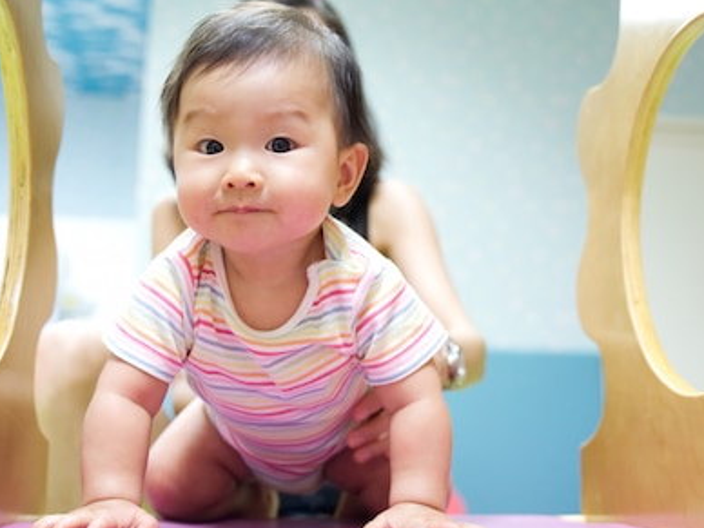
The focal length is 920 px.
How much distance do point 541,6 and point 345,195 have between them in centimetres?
260

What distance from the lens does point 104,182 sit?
5.41 meters

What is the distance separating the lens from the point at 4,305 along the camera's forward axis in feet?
2.78

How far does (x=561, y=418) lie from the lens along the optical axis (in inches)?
110

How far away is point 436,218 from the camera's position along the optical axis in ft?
10.0

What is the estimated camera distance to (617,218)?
0.97m

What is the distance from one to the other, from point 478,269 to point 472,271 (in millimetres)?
19

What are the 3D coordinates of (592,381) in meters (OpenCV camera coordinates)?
(0.75, 0.37, 2.84)

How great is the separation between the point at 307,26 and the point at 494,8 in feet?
8.46

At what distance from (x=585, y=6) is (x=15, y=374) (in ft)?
9.33

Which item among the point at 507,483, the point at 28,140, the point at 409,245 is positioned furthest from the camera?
the point at 507,483

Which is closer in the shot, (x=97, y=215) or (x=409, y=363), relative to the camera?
(x=409, y=363)

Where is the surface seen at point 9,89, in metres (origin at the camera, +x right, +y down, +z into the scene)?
(-0.33, -0.17, 0.89)

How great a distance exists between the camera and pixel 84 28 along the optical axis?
14.6 ft

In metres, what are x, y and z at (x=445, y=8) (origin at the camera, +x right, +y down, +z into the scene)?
(0.32, -0.88, 3.19)

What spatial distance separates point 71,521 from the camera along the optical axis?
0.62 m

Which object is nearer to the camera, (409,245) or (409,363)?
(409,363)

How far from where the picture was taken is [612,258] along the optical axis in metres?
0.98

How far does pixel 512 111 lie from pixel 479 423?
3.59ft

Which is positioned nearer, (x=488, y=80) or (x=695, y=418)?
(x=695, y=418)

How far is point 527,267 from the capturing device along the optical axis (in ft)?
10.1

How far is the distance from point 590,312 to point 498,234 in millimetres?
2069

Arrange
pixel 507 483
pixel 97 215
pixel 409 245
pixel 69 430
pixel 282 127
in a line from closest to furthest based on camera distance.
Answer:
pixel 282 127 < pixel 69 430 < pixel 409 245 < pixel 507 483 < pixel 97 215
